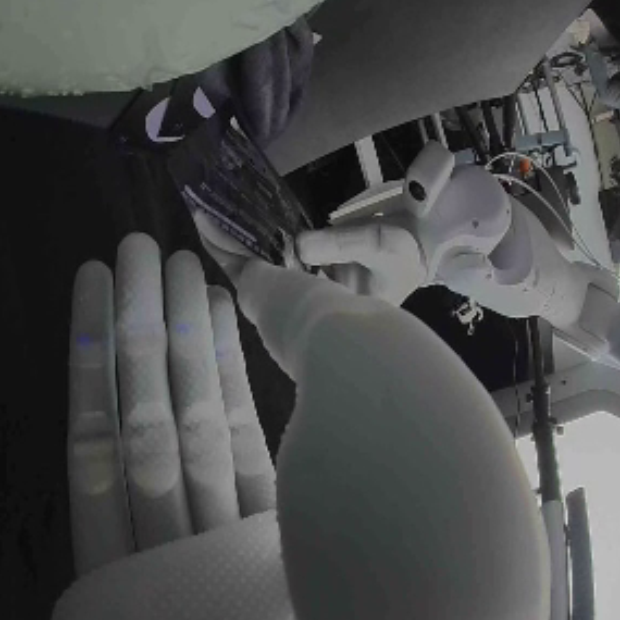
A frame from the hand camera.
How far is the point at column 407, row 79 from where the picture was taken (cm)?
About 41.3cm from the camera.

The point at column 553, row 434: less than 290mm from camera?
No.

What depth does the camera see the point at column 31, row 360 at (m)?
It's about 0.352m away.

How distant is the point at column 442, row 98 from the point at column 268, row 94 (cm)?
Around 42.0cm, point to point.

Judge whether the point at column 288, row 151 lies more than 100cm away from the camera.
No.

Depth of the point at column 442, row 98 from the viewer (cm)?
Looks like 47.8cm.

